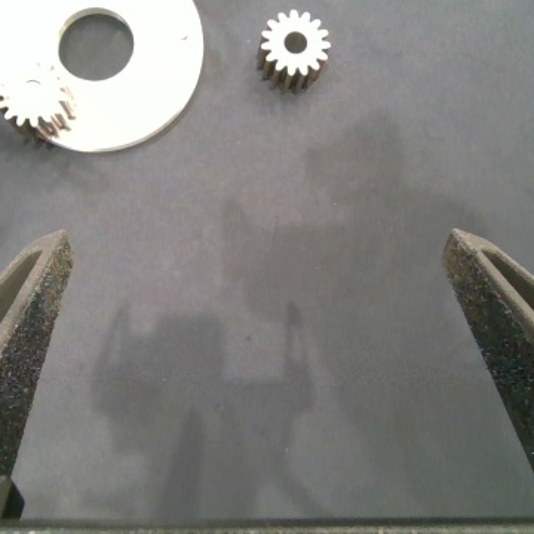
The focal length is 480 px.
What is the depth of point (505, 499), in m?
0.295
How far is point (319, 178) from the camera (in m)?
0.310
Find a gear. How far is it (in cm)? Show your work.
Location: (292, 46)
Endpoints: (262, 32), (323, 67)
Apparent size = √((323 − 262)² + (67 − 32)²) = 70 px
Real size ≈ 4.2 cm
Depth = focal length × real size / apparent size = 480 × 4.2 / 70 = 28.8 cm
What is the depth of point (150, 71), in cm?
30.5
